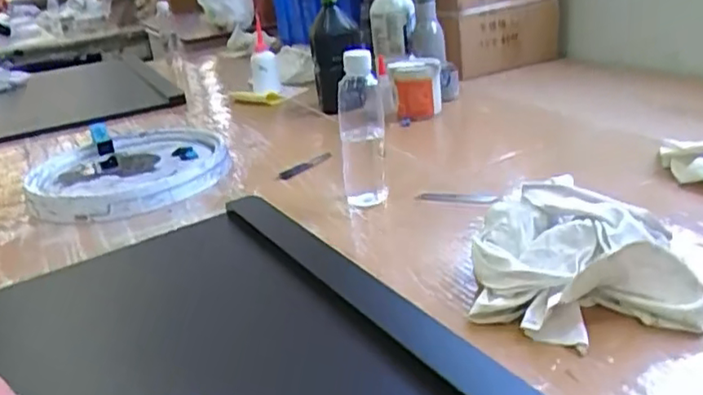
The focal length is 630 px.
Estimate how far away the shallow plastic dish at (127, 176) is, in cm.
97.0
